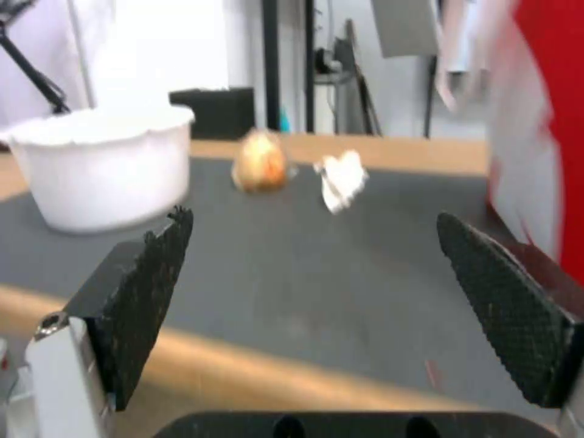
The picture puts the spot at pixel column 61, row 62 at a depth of 98.0 centimetres.
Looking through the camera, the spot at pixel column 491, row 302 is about 9.2 centimetres away.
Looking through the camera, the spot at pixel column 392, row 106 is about 269.7 centimetres away.
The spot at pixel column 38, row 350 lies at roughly 6.2 centimetres from the camera.
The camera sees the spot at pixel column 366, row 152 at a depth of 63.1 centimetres.
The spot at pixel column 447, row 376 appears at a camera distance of 19.4 centimetres.
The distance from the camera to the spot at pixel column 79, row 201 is 35.0 centimetres.
